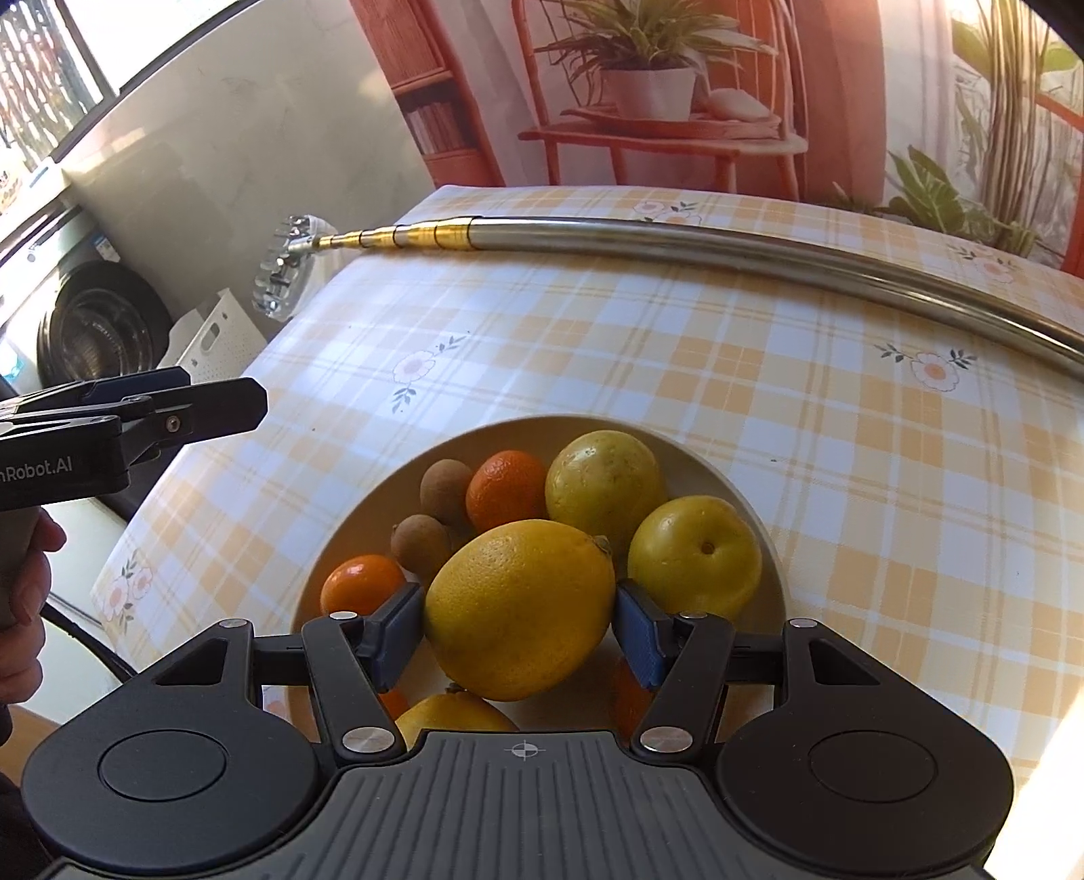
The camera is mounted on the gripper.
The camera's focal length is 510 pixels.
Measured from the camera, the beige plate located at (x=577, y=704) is 16.9 cm away.
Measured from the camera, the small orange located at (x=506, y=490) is 19.8 cm away.
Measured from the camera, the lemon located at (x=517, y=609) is 11.3 cm away.
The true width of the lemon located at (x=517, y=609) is 5.1 cm.
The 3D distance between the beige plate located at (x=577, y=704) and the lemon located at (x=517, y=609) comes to 7.9 cm.
